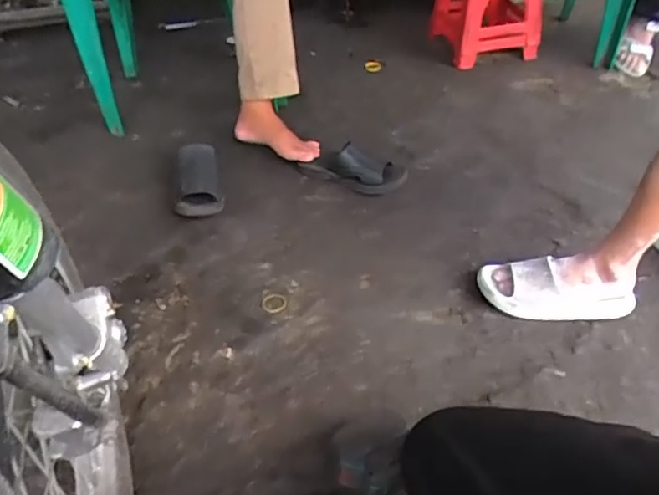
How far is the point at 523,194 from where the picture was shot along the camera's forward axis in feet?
4.495

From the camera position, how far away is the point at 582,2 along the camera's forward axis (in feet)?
6.744

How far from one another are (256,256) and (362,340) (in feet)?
1.007

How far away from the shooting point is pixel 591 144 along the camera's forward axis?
1.533 meters

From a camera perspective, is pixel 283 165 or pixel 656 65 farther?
pixel 656 65

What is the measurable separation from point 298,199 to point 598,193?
703 millimetres

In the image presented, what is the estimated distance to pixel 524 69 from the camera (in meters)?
1.836

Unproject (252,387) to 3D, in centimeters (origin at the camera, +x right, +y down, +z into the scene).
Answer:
(-12.1, 22.2, 94.4)

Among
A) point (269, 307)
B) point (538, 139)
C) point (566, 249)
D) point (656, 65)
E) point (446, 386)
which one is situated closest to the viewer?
point (446, 386)

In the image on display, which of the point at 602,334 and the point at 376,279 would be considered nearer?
the point at 602,334

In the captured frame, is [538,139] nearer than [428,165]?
No

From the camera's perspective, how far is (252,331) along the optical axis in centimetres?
103.1

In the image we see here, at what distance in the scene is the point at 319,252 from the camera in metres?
1.198

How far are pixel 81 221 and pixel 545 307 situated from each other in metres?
0.885

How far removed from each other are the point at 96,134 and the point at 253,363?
874mm

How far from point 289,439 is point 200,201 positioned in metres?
0.584

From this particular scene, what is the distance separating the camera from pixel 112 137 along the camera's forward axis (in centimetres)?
154.7

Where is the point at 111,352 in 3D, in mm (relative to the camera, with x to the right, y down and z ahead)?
(-231, 111, 632)

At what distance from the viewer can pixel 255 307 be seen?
3.523 feet

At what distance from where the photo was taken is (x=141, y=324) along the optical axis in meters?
1.051

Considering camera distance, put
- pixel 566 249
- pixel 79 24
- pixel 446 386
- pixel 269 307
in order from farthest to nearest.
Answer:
pixel 79 24 > pixel 566 249 > pixel 269 307 > pixel 446 386

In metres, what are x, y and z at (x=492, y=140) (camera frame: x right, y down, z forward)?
(0.417, -0.272, 1.519)

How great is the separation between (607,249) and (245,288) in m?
0.639
